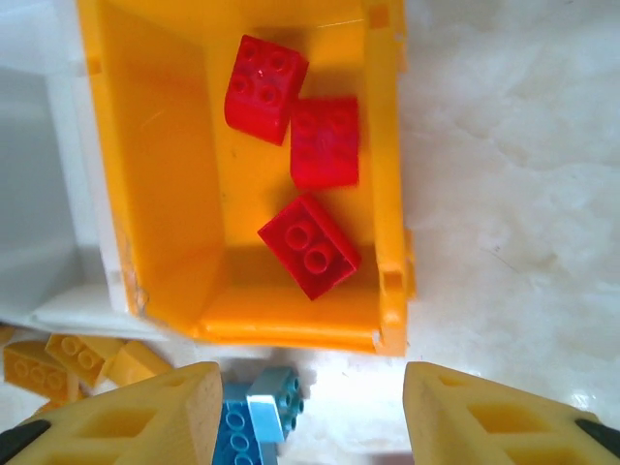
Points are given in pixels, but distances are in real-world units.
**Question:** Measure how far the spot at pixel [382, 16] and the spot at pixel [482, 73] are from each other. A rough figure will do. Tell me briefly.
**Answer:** About 84 mm apart.

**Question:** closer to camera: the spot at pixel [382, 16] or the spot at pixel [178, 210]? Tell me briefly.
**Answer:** The spot at pixel [382, 16] is nearer the lens.

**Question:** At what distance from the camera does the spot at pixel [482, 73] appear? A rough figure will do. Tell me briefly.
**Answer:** I'd say 183 mm.

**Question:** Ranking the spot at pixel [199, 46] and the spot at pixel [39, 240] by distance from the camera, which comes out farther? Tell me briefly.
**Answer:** the spot at pixel [39, 240]

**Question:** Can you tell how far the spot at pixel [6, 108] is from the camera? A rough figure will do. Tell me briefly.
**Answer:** Close to 235 mm.

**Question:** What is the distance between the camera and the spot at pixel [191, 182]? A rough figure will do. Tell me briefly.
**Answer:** 205 mm or so.

